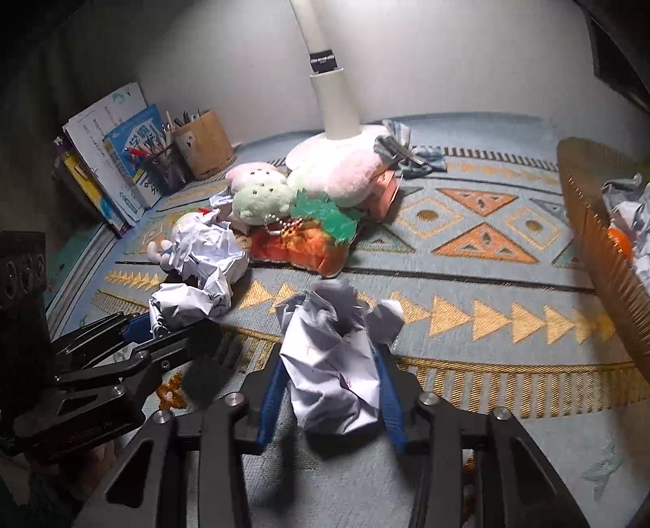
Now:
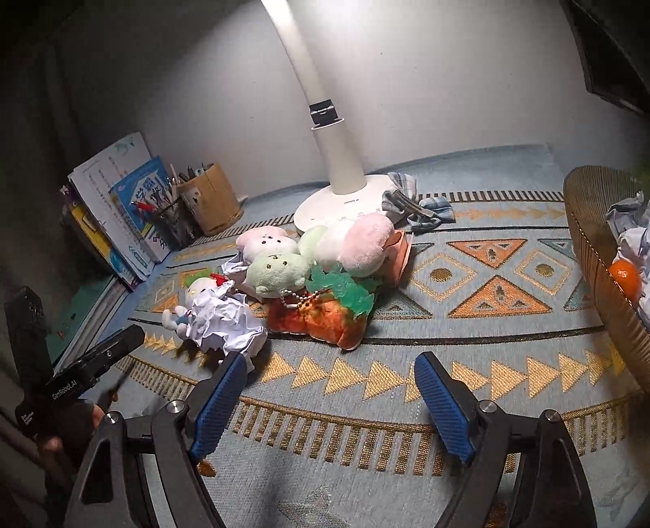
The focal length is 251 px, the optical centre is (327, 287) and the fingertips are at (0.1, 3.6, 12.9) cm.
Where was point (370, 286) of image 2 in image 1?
[354, 216]
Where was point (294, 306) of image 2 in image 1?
[277, 232]
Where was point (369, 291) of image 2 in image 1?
[353, 218]
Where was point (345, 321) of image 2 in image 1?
[326, 247]
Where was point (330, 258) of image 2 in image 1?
[316, 189]
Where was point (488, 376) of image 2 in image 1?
[471, 314]
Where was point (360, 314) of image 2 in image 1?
[342, 241]
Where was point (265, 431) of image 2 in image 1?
[239, 358]
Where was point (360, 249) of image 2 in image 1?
[346, 179]
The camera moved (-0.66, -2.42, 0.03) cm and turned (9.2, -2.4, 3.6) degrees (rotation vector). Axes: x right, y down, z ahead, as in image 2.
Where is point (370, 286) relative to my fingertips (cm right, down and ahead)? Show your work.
Match in image 1: (354, 216)
Lens distortion: too large to triangulate
Depth ≈ 18.6 cm
Right of the camera = (x − centre x) × depth ÷ focal length = (370 − 327) × 18.6 ÷ 251 = 3.2 cm
Down from the camera = (y − centre y) × depth ÷ focal length = (286 − 287) × 18.6 ÷ 251 = -0.1 cm
From the fingertips = (right, down, depth) − fingertips = (3.2, -0.1, 18.6) − (0.1, 3.6, 12.9) = (3.1, -3.7, 5.7) cm
If I closed now, would that point be between the fingertips? no
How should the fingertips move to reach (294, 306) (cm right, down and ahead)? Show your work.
Match in image 1: (277, 232)
Lens distortion: small
With the camera's turn undone = (277, 232) rotated by (-9.2, 2.4, -3.6) degrees = (287, 276)
Parallax in y = 276 − 306 = -30 px
Pixels from centre = 276 − 287 = -11 px
Depth = (focal length × move down − pixels from centre × move ahead) ÷ parallax = (251 × (-2.42) − (-11) × 0.03) ÷ (-30) = (-607.42 − (-0.33)) ÷ (-30) = -607.09 ÷ (-30) = 20.2 cm
Right of the camera = (x − centre x) × depth ÷ focal length = (294 − 327) × 20.2 ÷ 251 = -2.7 cm
Down from the camera = (y − centre y) × depth ÷ focal length = (306 − 287) × 20.2 ÷ 251 = 1.5 cm
From the fingertips = (right, down, depth) − fingertips = (-2.7, 1.5, 20.2) − (0.1, 3.6, 12.9) = (-2.8, -2.1, 7.3) cm
If I closed now, would that point be between the fingertips? no
